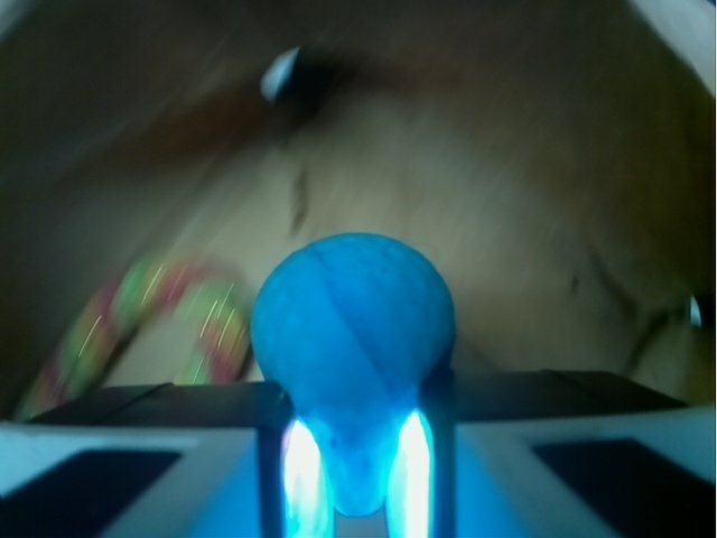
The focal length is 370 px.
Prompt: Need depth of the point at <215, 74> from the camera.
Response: 9.6 cm

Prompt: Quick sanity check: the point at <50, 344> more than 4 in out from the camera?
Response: Yes

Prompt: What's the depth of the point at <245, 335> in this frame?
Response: 12.4 cm

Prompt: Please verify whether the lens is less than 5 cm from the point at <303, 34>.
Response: No

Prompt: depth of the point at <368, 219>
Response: 13.6 cm

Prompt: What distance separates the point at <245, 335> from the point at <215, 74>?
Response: 7.9 cm

